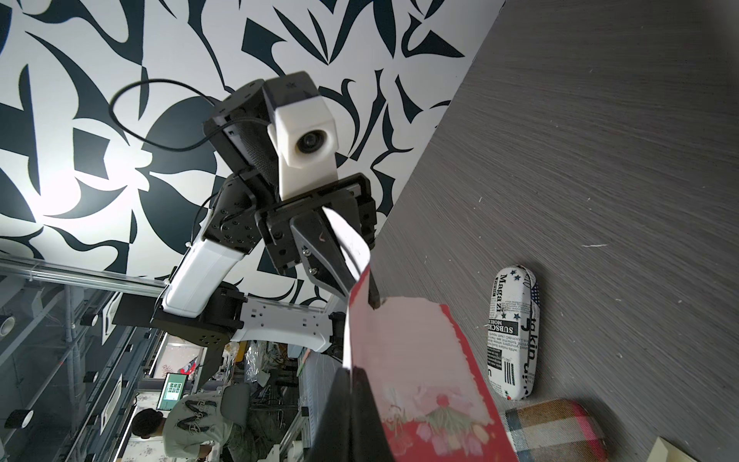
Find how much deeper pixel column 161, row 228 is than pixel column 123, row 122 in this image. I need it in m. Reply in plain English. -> Pixel column 161, row 228 is more remote from the camera than pixel column 123, row 122 by 0.128 m.
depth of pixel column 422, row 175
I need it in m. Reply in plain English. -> The image puts pixel column 422, row 175 at a depth of 0.646 m.
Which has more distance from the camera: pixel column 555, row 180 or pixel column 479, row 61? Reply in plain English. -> Between pixel column 479, row 61 and pixel column 555, row 180, the one lying at greater depth is pixel column 479, row 61.
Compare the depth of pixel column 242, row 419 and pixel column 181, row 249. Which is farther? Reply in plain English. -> Of pixel column 242, row 419 and pixel column 181, row 249, the one farther from the camera is pixel column 242, row 419.
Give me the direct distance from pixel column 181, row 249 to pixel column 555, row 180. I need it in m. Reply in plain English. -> In the real scene, pixel column 181, row 249 and pixel column 555, row 180 are separated by 0.853 m, point to point.
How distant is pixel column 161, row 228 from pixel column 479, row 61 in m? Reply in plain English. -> The actual distance between pixel column 479, row 61 and pixel column 161, row 228 is close to 0.854 m.
